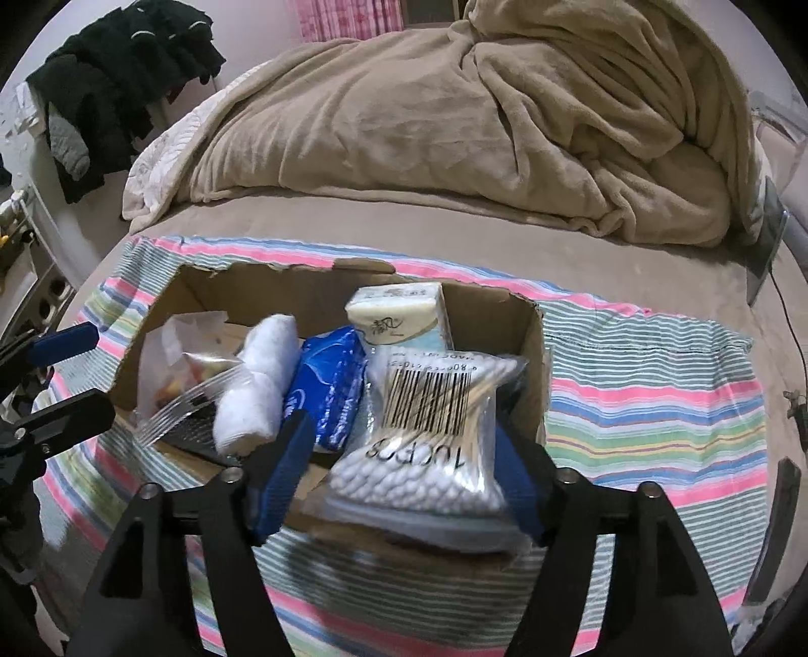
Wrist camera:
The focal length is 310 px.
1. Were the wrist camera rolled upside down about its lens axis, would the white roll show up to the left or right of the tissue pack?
Right.
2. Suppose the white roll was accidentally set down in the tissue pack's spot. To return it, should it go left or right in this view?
Left.
